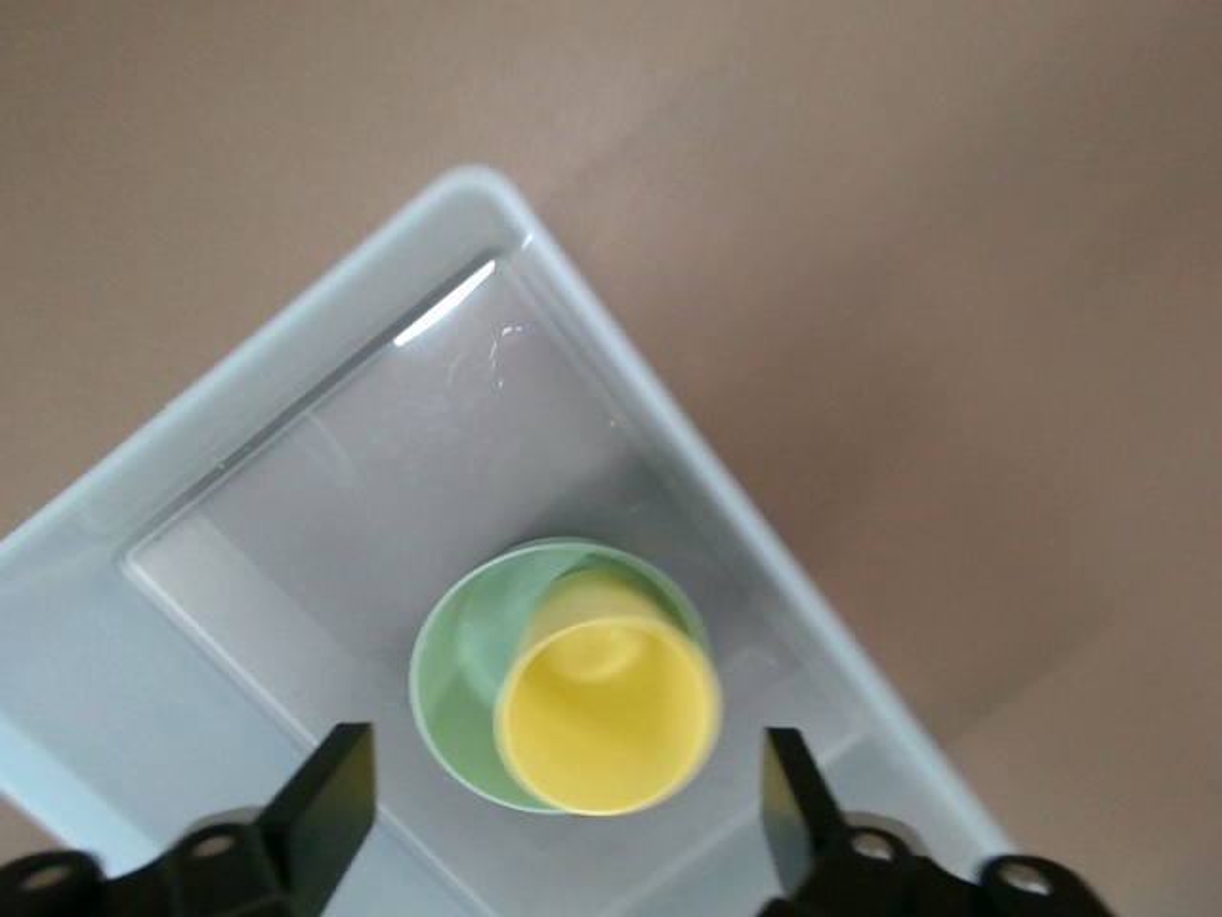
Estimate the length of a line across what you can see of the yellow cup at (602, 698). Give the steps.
Actual size ≈ 7.8 cm
Endpoints: (516, 655), (709, 752)
Size in the image = √((709 − 516)² + (752 − 655)²) = 216 px
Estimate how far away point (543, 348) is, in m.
0.32
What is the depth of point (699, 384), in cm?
33.1
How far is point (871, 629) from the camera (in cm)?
36.4
